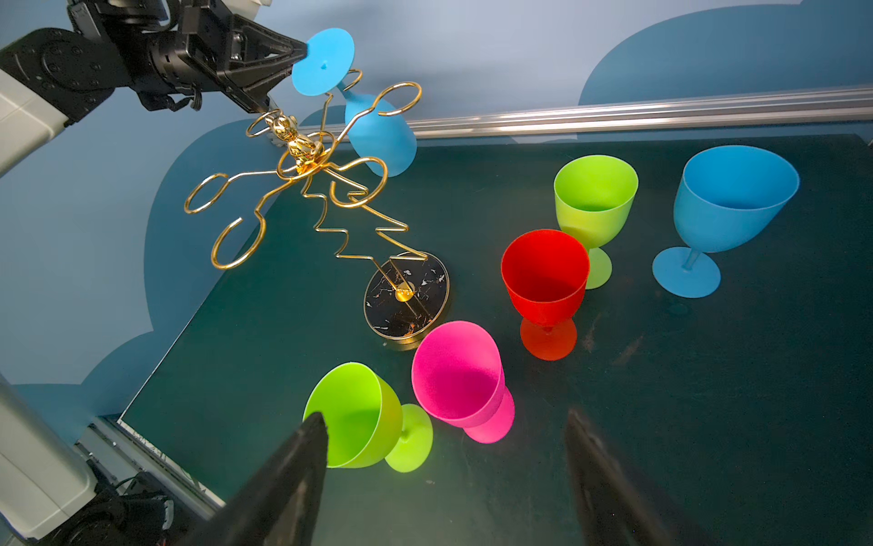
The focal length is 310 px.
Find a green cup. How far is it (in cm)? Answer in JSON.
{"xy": [595, 183], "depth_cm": 38.3}
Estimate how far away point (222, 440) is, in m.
0.50
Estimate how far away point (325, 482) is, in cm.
41.8
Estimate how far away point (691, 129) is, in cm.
52.0
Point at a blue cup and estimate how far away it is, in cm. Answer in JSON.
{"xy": [741, 183], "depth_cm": 32.8}
